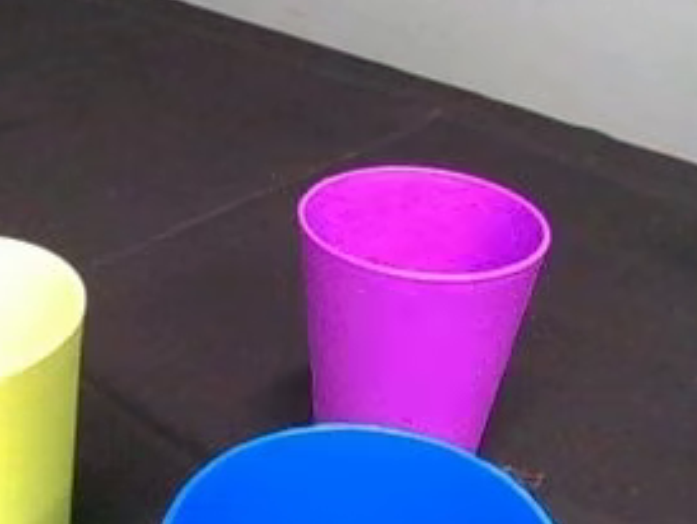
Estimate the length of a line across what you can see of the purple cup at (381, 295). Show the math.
Actual size ≈ 5.4 cm
Edge pixels: (305, 281), (520, 321)
Size in pixels = sqrt((520 - 305)^2 + (321 - 281)^2) = 219 px
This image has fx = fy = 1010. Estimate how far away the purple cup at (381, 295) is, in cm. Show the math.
Distance from the camera = focal length * actual size / size in pixels = 1010 * 5.4 / 219 = 24.9 cm
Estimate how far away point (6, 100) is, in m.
0.55
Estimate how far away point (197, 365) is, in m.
0.34
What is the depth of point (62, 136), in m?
0.51
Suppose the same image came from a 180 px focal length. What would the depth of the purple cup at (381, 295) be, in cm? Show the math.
Distance from the camera = focal length * actual size / size in pixels = 180 * 5.4 / 219 = 4.4 cm
